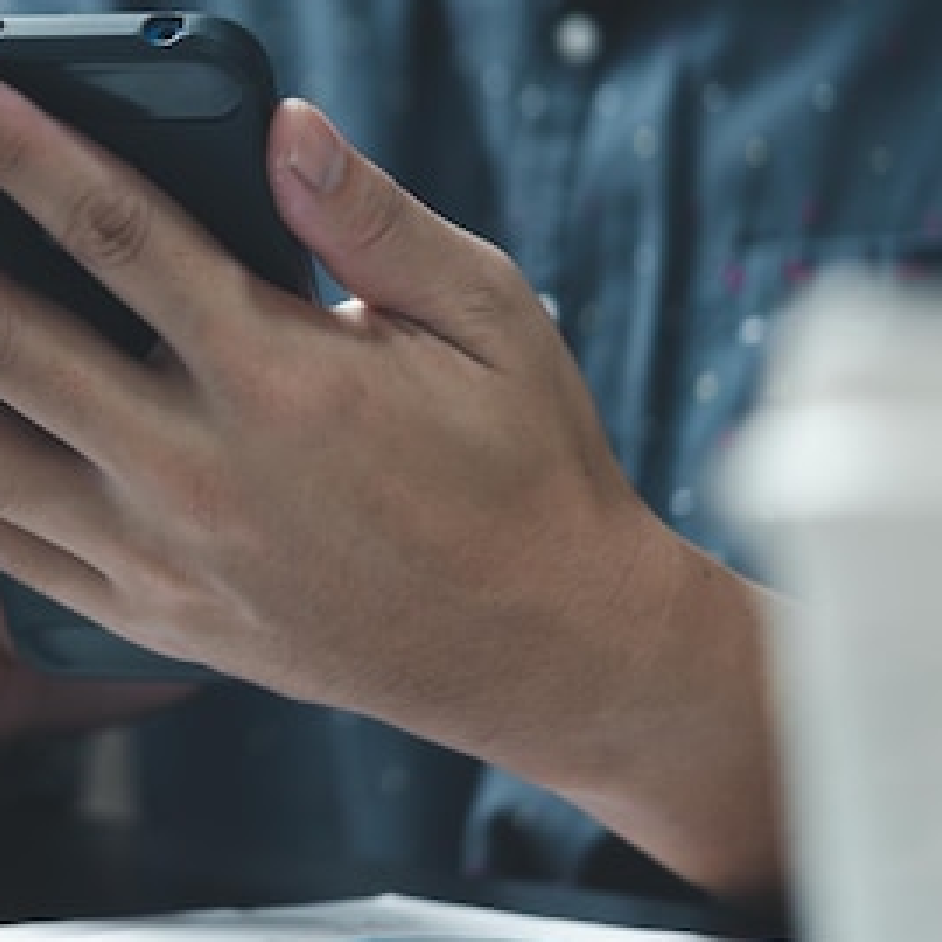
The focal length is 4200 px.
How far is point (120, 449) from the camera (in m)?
0.911
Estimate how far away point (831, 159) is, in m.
1.291
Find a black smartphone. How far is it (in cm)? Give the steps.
Location: (145, 124)
Endpoints: (89, 19), (110, 677)
Apparent size = √((110 − 89)² + (677 − 19)²) = 658 px
Physical size ≈ 14.0 cm
Distance from the camera = focal length × physical size ÷ apparent size = 4200 × 14.0 ÷ 658 = 89.4 cm
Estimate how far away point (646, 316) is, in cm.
130.4
